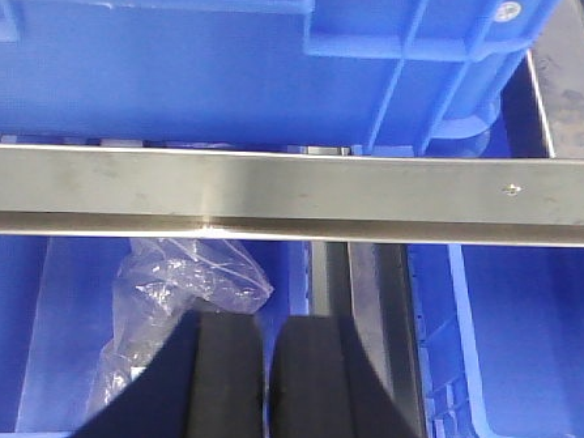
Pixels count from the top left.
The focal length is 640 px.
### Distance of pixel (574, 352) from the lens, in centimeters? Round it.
86

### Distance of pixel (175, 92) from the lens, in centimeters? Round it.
28

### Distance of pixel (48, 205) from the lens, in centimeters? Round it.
35

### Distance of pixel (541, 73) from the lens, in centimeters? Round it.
34

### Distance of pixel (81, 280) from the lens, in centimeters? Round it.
82

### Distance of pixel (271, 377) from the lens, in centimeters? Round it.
11

